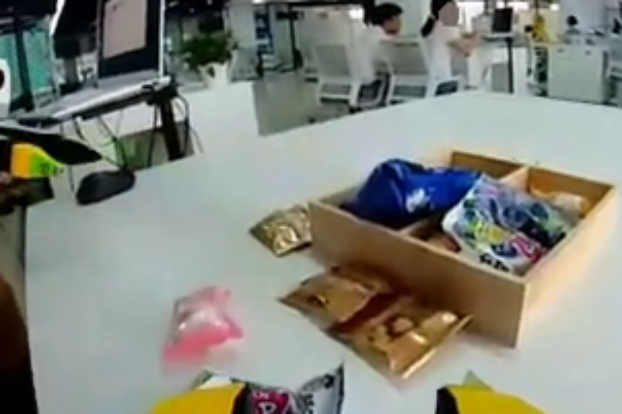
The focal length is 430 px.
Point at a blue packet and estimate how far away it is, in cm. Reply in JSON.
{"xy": [404, 192], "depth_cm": 29.3}
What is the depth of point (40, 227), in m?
0.481
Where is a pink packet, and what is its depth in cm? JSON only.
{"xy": [202, 326], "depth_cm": 25.2}
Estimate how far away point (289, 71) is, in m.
5.306
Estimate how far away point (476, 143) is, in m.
0.675
